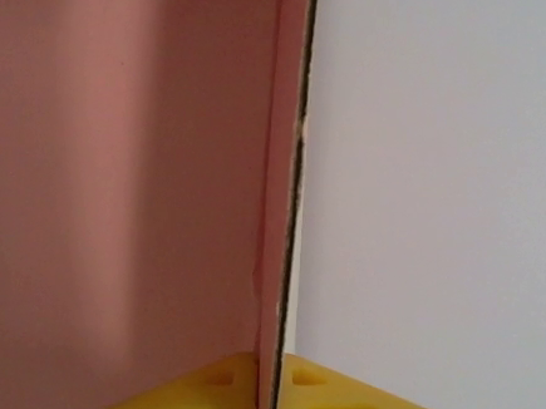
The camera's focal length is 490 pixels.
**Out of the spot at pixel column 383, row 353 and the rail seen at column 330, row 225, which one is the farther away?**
I don't see any rail in this image.

**What's the depth to the spot at pixel column 122, row 246?**
Somewhere near 11.6 cm.

**What's the distance to the upright pink wall seen at column 68, row 137 from the camera position?**
Approximately 11.1 cm.

